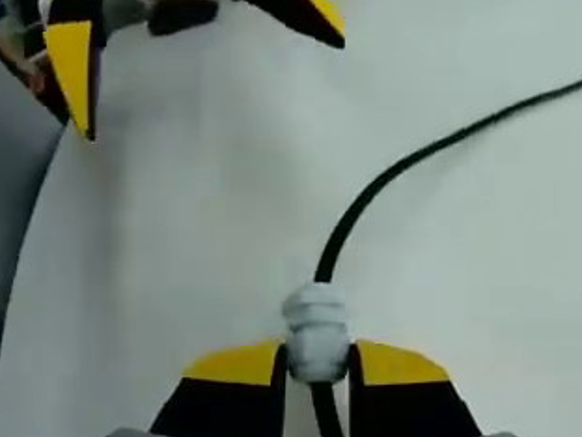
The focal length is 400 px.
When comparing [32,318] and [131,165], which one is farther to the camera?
[131,165]

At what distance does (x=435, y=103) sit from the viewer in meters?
0.269

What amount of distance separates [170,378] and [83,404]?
1.88 inches

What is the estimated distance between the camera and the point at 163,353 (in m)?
0.170

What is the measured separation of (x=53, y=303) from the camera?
0.639ft

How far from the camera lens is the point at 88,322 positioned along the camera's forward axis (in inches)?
7.29

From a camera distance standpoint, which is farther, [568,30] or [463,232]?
[568,30]

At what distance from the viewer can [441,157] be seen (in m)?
0.230

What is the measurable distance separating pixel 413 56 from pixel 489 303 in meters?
0.246

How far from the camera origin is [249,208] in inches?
8.90

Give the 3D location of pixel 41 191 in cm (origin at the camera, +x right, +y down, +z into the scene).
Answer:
(-19.7, -1.4, 26.8)

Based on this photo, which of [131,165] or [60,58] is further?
[131,165]

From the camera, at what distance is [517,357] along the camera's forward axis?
14.2 centimetres

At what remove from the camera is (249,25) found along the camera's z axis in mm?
433

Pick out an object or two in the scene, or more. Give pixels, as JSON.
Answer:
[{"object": "white cable gland", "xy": [316, 333]}]

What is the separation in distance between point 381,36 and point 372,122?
15.4cm

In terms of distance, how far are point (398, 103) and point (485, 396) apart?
0.694ft

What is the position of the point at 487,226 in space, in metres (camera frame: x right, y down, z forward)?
(0.102, 0.007, 0.190)
